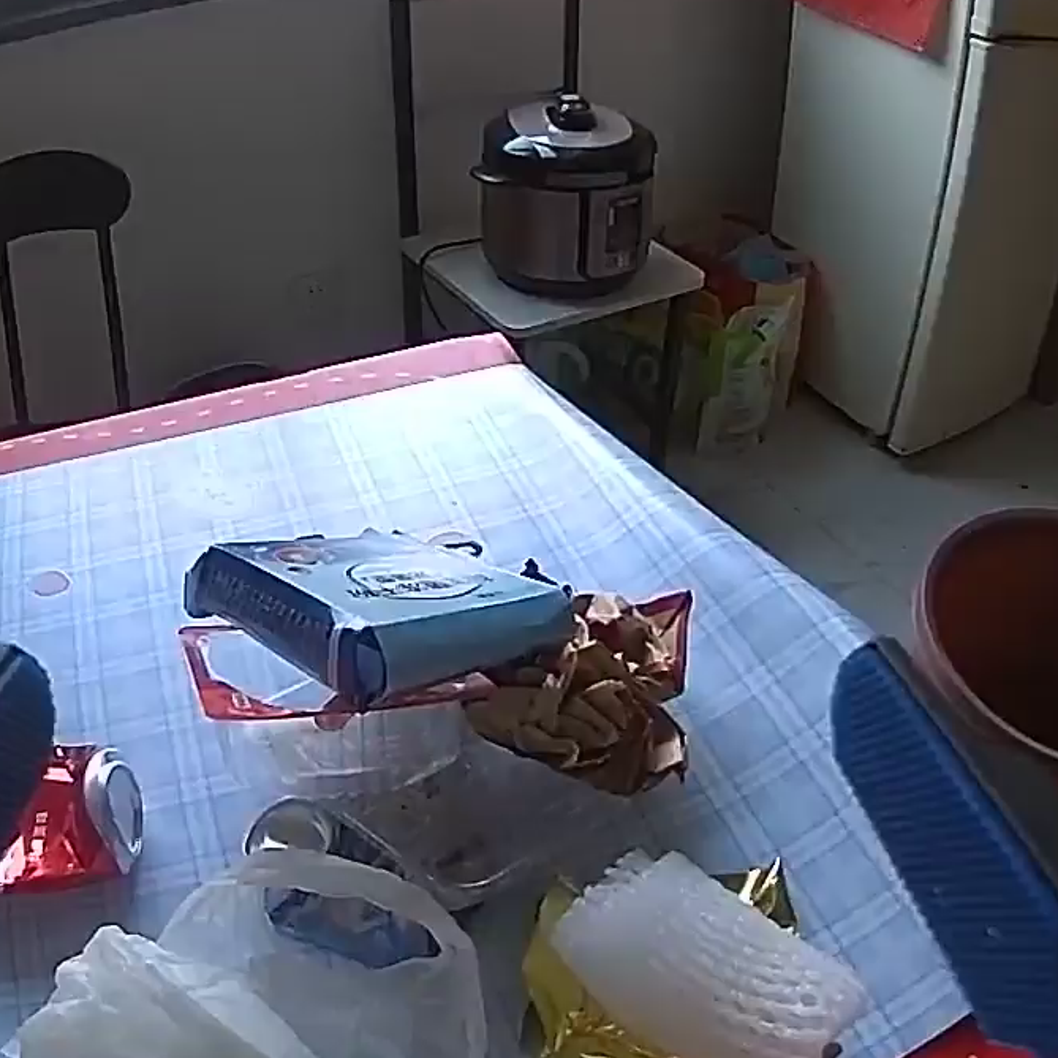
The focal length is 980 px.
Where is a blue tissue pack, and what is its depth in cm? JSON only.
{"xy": [380, 614], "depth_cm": 39.2}
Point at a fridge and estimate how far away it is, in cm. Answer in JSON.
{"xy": [933, 171], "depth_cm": 154.2}
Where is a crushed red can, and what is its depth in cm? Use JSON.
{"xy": [81, 829], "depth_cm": 40.9}
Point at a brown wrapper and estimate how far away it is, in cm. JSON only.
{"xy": [590, 714], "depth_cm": 40.6}
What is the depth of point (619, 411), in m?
1.930
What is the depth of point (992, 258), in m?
1.626
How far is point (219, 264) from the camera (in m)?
1.620
